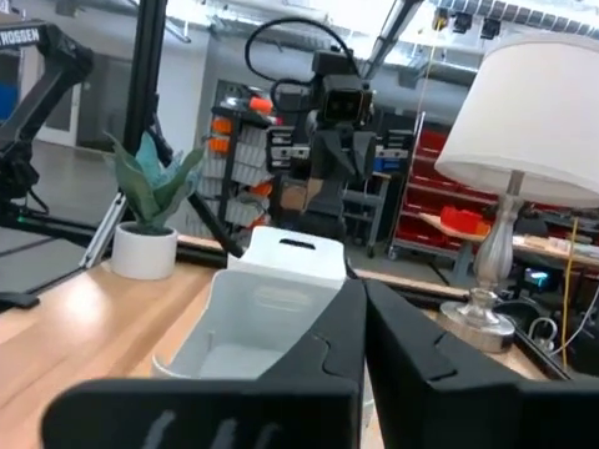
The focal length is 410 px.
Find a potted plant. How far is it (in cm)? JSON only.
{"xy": [155, 186], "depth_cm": 61.9}
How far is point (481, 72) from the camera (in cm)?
63.1
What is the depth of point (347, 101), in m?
0.474
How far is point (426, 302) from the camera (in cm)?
76.3
